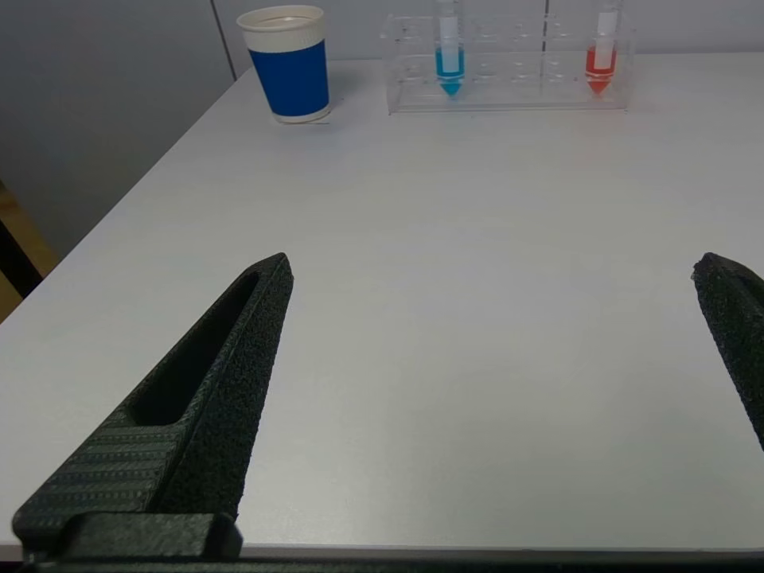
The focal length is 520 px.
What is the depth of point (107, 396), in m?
0.26
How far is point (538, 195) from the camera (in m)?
0.39
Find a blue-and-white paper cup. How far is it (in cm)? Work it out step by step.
Location: (283, 29)
Endpoints: (256, 67), (325, 61)
Span in the image = √((325 - 256)² + (67 - 61)²) = 69 px
True span ≈ 6.4 cm
Depth = focal length · true span / span in the image = 520 · 6.4 / 69 = 48.2 cm
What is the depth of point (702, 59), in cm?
61.7
